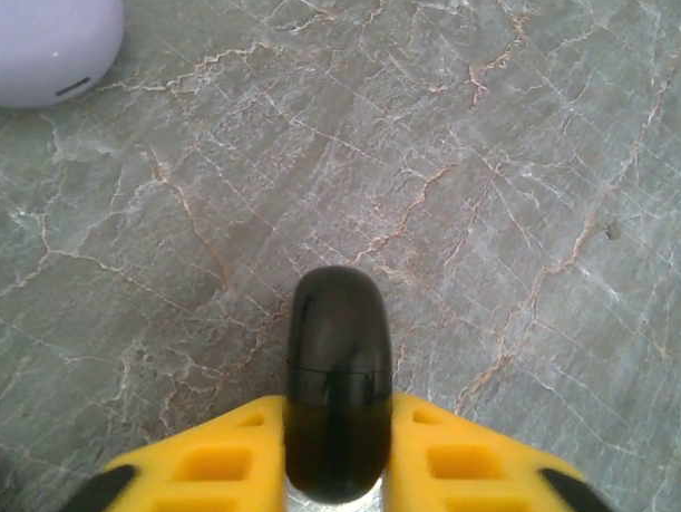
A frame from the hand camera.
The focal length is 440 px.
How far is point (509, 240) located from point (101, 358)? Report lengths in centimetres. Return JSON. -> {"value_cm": 12.7}
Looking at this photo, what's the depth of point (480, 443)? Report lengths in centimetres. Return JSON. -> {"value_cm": 6.7}
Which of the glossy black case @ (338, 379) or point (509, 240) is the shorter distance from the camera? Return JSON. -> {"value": "glossy black case @ (338, 379)"}
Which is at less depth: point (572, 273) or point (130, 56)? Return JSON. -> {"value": "point (130, 56)"}
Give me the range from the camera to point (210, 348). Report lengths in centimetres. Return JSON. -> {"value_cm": 11.3}
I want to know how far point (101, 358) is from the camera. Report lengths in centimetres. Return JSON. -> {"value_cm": 10.5}
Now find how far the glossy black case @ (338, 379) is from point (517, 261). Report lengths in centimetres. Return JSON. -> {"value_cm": 9.8}
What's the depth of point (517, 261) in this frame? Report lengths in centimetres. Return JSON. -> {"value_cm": 14.9}
